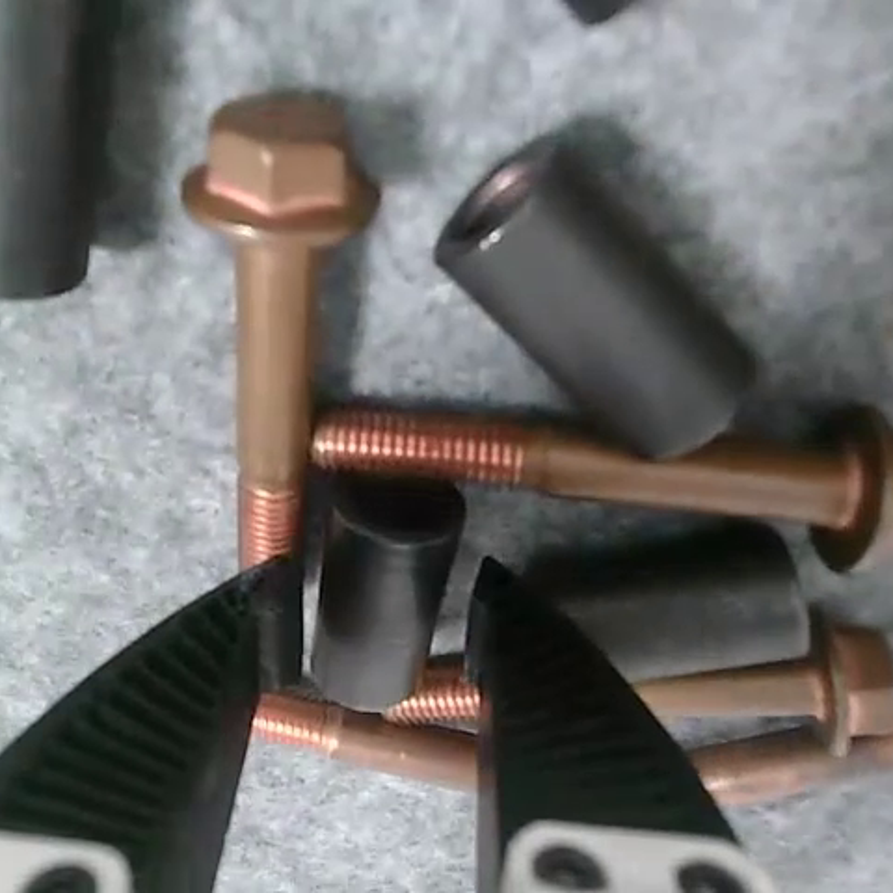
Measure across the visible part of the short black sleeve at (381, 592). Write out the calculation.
Physical size ~ 1.7 cm
Opposite edges: (318, 586), (440, 599)
Size in the image = sqrt((440 - 318)**2 + (599 - 586)**2) = 123 px
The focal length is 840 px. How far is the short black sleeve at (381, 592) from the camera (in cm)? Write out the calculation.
Distance = focal length * physical size / size in the image = 840 * 1.7 / 123 = 11.6 cm
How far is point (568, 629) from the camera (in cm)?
10.4
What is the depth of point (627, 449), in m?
0.101
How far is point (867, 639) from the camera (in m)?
0.119
